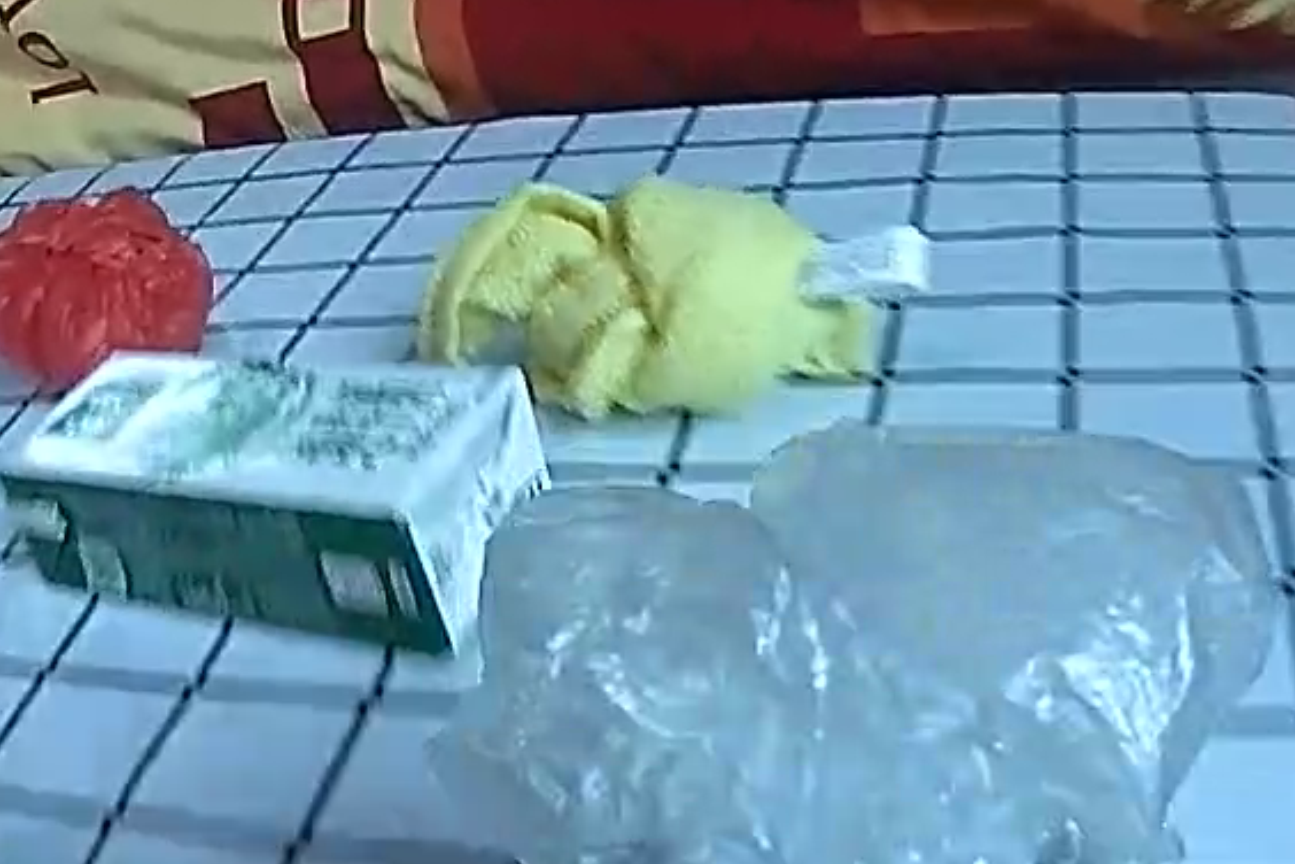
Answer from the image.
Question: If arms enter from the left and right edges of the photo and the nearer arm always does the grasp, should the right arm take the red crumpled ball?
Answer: No.

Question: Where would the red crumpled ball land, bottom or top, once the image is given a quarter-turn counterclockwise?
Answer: Bottom.

